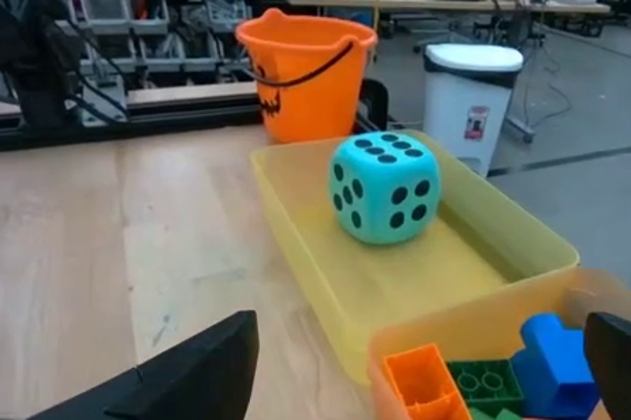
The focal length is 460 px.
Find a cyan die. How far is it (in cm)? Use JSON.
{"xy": [384, 168], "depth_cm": 38.8}
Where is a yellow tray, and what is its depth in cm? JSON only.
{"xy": [371, 285], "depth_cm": 38.9}
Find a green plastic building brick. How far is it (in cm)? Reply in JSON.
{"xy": [484, 377], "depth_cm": 29.4}
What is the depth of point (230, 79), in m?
2.018
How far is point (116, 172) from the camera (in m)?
0.507
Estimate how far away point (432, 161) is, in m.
0.409
